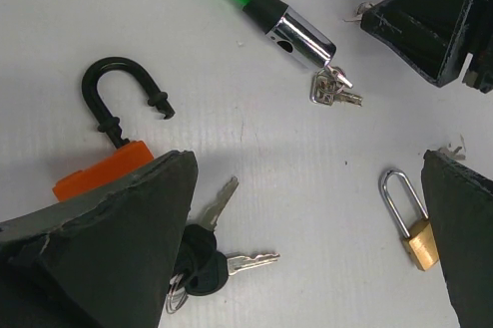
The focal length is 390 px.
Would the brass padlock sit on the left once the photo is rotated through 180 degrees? yes
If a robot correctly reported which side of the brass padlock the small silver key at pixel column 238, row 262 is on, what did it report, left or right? left
